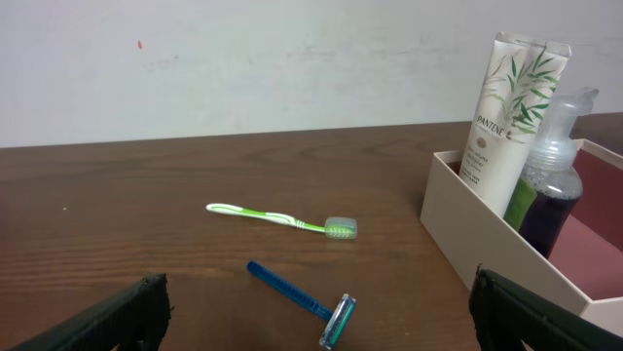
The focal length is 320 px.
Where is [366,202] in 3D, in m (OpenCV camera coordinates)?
(0.069, 0.034, 0.415)

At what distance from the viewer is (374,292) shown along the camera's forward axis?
0.296m

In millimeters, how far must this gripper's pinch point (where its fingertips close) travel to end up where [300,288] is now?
217

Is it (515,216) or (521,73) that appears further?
(515,216)

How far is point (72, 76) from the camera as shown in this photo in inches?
20.37

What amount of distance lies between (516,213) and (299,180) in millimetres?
272

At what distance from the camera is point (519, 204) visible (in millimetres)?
280

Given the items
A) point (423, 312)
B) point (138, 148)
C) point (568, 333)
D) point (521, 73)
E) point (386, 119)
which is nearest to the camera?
point (568, 333)

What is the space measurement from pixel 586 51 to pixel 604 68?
68 mm

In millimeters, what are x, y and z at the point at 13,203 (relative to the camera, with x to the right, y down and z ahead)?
(-401, 36, 418)

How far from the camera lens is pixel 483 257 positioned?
0.876 ft

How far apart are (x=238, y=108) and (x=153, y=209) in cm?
25.2

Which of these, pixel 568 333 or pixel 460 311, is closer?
pixel 568 333

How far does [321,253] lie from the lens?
13.37 inches

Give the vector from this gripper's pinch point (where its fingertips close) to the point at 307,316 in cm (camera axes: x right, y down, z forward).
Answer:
(-0.5, 8.8, 17.9)

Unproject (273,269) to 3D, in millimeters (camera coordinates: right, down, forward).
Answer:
(-41, 94, 320)

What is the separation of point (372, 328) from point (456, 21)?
20.82 inches

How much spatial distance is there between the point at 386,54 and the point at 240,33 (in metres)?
0.255

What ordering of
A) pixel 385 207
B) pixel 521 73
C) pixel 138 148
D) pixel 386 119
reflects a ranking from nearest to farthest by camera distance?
pixel 521 73
pixel 385 207
pixel 138 148
pixel 386 119

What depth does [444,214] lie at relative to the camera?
0.324 m

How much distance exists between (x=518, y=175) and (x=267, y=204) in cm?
28.0

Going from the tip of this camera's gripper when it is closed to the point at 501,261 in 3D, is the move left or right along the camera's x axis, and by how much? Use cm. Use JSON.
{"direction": "right", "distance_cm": 14.7}

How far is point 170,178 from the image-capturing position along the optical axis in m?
0.469

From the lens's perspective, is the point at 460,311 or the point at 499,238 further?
the point at 460,311

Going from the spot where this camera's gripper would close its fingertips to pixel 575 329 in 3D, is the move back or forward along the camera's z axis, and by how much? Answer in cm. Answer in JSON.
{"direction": "back", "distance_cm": 3.5}

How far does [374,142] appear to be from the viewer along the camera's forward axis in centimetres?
56.9

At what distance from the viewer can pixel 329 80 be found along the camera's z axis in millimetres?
576
